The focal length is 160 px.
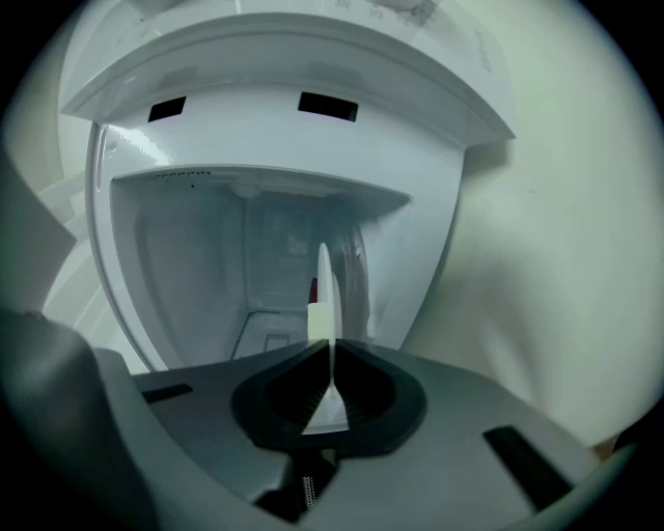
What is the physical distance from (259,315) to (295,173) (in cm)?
40.9

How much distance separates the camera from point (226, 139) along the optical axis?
49 millimetres

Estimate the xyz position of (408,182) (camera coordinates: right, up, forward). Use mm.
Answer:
(38, 42, 69)

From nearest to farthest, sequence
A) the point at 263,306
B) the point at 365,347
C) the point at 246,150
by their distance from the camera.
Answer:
the point at 246,150 → the point at 365,347 → the point at 263,306

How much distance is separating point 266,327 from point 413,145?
1.420 ft

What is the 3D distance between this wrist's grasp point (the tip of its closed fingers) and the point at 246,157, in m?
0.116

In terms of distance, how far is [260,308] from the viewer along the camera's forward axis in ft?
1.293

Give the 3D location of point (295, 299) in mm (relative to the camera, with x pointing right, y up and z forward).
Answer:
(-100, -92, 407)

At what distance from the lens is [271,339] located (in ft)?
1.141

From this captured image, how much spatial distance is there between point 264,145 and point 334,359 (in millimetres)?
127

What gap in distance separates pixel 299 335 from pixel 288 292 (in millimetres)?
113

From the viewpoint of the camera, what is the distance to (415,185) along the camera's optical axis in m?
0.071

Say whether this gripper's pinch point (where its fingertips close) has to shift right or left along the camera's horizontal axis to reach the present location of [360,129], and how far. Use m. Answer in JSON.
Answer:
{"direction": "right", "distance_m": 0.019}

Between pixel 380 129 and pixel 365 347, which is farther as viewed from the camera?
pixel 365 347

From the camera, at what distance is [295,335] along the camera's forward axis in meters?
0.371

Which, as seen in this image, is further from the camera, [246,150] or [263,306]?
[263,306]

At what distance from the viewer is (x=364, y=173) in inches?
2.56

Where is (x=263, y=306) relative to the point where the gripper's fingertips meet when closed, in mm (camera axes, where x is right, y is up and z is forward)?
(-180, -59, 289)

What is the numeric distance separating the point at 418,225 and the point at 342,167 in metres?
0.051

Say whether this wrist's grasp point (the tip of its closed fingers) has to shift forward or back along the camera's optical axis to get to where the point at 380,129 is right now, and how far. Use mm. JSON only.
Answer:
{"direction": "back", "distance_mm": 49}

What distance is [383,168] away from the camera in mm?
65

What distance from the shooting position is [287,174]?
6.7 centimetres

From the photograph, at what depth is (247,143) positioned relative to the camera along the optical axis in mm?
52

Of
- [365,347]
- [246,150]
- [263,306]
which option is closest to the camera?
[246,150]

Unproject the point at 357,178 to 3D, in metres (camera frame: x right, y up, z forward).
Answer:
(0.011, 0.039, 0.066)

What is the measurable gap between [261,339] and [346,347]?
332mm
